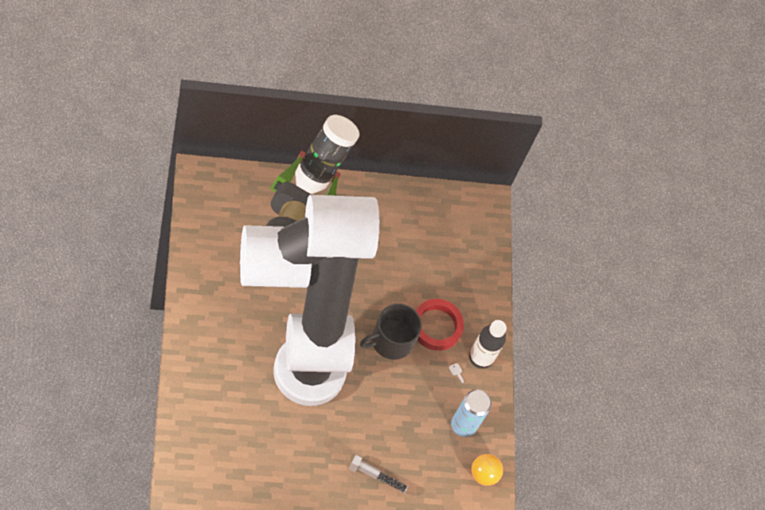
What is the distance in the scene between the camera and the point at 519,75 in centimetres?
495.5

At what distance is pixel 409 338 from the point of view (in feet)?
11.83

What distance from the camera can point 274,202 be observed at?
335.5cm

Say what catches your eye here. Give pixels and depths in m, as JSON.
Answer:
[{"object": "bottle", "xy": [326, 154], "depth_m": 3.439}, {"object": "can", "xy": [471, 413], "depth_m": 3.422}]

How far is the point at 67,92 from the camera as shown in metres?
4.69

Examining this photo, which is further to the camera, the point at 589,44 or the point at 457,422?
the point at 589,44

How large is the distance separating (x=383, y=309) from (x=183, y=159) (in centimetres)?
53.4

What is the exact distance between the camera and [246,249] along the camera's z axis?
3182mm

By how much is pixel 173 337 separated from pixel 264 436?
0.878ft

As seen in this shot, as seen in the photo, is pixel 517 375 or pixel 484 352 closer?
pixel 484 352

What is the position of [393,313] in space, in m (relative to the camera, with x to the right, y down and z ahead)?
(0.021, 0.117, 3.585)

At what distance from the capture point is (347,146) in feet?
11.25

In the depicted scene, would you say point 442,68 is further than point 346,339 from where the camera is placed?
Yes

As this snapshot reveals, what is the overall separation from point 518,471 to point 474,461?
3.271 feet

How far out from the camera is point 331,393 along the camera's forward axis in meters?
3.49

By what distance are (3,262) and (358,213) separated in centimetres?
160.1

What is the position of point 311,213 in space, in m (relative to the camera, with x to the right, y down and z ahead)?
(-0.123, -0.072, 3.137)

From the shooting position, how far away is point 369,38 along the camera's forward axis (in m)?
4.92
